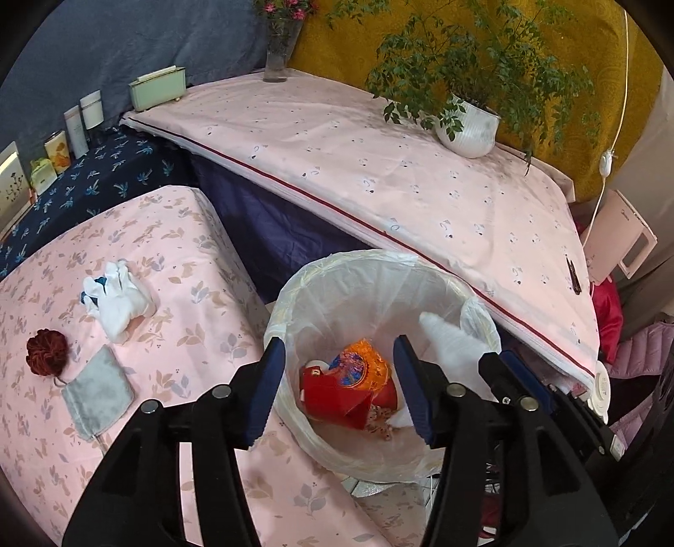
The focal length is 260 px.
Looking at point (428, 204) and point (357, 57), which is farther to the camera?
point (357, 57)

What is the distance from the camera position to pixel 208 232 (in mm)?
331

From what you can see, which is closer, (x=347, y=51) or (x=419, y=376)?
(x=419, y=376)

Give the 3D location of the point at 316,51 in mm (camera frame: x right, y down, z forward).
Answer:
(-90, -915, 774)

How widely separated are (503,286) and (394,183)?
0.227m

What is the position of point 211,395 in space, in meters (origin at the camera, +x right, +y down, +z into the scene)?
(-0.042, 0.041, 0.072)

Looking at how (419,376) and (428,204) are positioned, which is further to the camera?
(428,204)

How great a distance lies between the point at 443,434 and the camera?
64mm

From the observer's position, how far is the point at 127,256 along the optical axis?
26.6 centimetres

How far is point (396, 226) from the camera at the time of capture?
31.4 cm

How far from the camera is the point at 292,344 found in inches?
10.29

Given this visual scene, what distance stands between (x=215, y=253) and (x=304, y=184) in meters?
0.154

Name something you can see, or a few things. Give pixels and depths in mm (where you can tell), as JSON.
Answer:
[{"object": "grey pouch", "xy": [97, 391]}, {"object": "orange wrapper", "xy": [362, 366], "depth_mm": 394}, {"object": "lined trash bin", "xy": [291, 294], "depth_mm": 257}, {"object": "dark red scrunchie", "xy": [46, 351]}, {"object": "red envelope", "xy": [332, 398], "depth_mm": 350}]

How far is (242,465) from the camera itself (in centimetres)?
16.2

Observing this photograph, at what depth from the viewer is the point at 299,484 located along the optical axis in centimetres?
16.0

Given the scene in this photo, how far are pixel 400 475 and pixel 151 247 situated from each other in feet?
1.244

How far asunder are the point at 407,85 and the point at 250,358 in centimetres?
54.6

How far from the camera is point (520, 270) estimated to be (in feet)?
1.031
